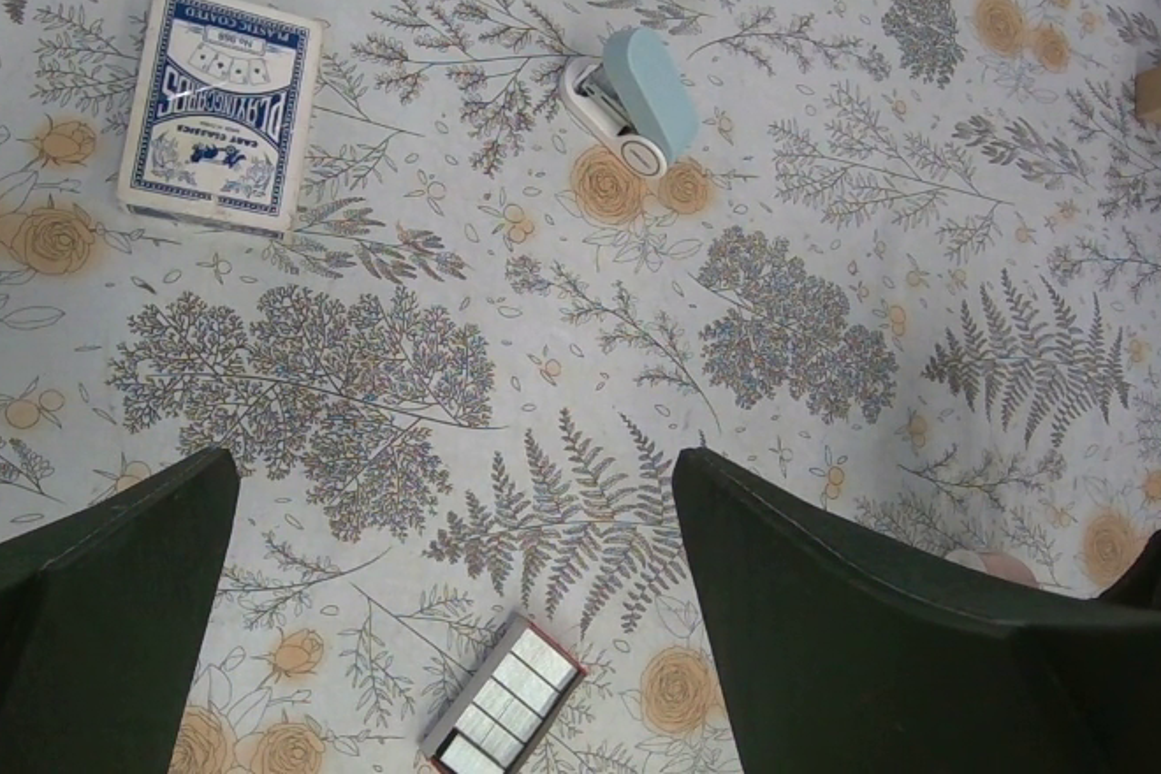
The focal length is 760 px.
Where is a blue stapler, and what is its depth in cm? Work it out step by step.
Position in the image: (623, 95)
Edges: (604, 58), (667, 162)
Apparent size = √((667 - 604)² + (162 - 58)²) = 122 px
Physical size ≈ 5.5 cm
Depth = focal length × physical size / apparent size = 760 × 5.5 / 122 = 34.3 cm
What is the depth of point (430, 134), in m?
0.337
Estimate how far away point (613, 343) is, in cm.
35.3
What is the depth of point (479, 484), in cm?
32.9
